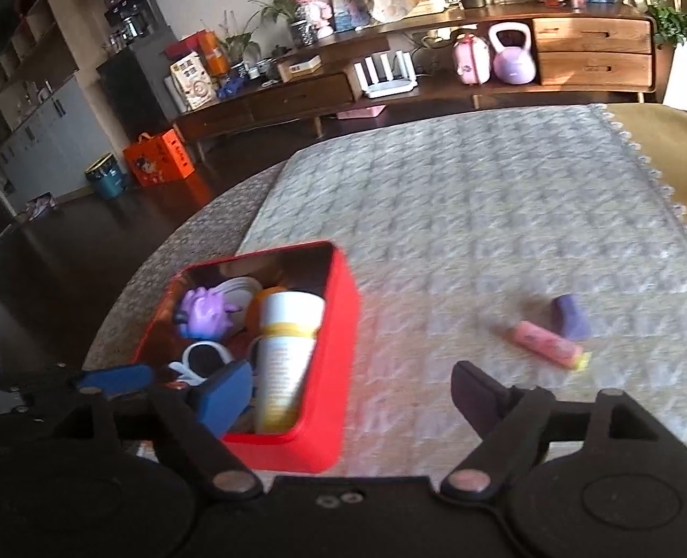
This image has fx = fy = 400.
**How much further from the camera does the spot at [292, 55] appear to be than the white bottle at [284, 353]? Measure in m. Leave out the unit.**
1.41

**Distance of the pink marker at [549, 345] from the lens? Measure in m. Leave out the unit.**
0.26

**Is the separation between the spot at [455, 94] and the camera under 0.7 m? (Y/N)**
N.

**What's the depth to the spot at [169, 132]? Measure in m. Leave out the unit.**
2.06

